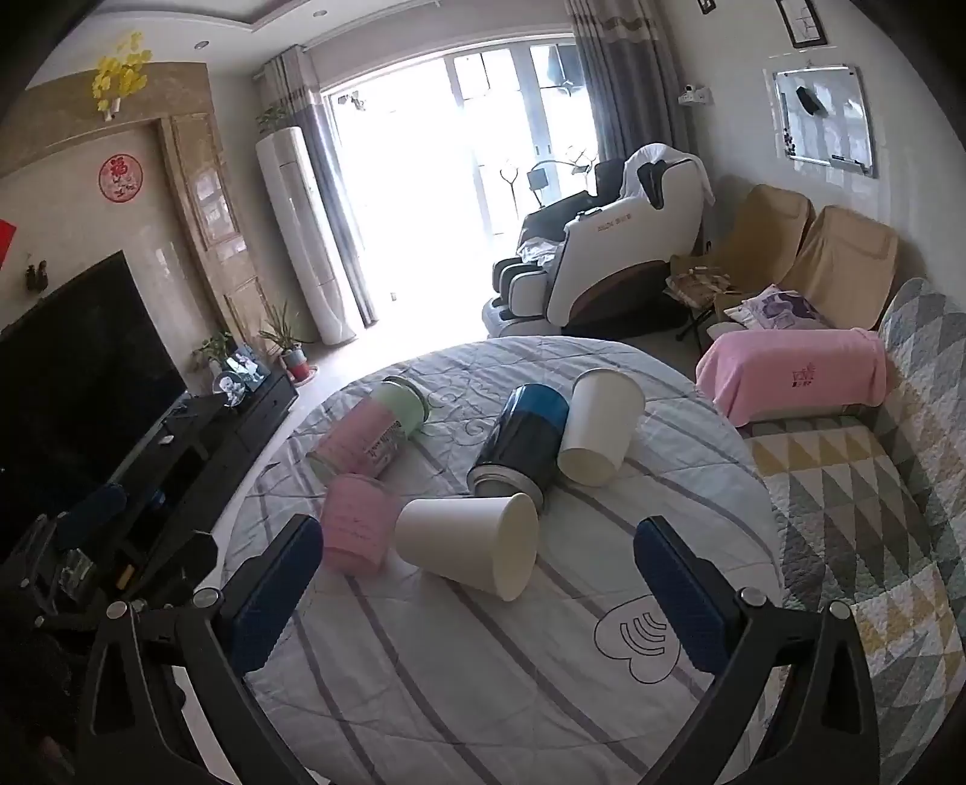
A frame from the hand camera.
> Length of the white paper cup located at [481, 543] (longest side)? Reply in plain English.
A ruler laid along the white paper cup located at [481, 543] would read about 99 millimeters.
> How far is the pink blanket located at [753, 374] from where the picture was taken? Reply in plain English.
Along the camera's viewing axis, the pink blanket is 648 millimeters out.
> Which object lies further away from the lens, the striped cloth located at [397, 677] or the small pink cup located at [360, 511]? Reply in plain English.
Between the striped cloth located at [397, 677] and the small pink cup located at [360, 511], the more distant from the lens is the small pink cup.
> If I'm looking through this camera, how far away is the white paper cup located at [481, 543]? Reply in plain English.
In camera coordinates, the white paper cup located at [481, 543] has a depth of 211 millimeters.
